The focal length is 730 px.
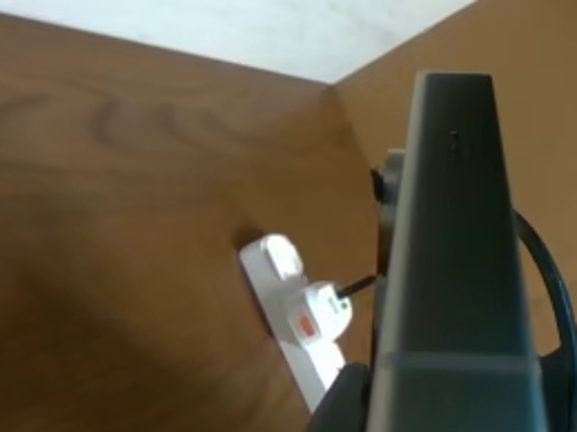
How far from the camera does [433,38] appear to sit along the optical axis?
3.382 ft

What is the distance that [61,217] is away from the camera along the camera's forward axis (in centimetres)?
51.8

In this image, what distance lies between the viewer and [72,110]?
0.573 meters

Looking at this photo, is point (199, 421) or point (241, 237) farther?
point (241, 237)

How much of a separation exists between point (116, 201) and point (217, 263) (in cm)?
11.3

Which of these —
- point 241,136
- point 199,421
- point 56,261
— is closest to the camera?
point 56,261

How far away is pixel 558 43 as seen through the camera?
3.070 feet

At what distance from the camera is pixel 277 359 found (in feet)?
2.165

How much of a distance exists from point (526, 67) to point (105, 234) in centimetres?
65.4

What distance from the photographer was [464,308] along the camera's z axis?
2.99 inches

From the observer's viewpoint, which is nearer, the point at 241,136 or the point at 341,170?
the point at 241,136

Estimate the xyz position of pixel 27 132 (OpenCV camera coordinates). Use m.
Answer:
(-0.171, -0.058, 0.526)

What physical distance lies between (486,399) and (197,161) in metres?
0.637

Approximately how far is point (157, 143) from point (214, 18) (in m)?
0.147

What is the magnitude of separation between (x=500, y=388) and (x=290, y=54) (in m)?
0.860

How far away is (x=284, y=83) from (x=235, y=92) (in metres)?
0.150

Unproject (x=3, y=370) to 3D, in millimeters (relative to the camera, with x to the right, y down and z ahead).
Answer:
(-148, 81, 432)

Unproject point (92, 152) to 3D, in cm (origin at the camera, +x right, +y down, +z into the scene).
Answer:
(-14.1, -4.9, 57.2)

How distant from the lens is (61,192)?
527 millimetres

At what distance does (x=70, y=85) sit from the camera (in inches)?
22.99

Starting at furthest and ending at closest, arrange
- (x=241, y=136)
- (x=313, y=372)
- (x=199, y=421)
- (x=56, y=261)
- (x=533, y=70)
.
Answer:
1. (x=533, y=70)
2. (x=241, y=136)
3. (x=313, y=372)
4. (x=199, y=421)
5. (x=56, y=261)

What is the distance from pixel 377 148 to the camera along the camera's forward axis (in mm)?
1078

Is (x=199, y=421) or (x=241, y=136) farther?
(x=241, y=136)
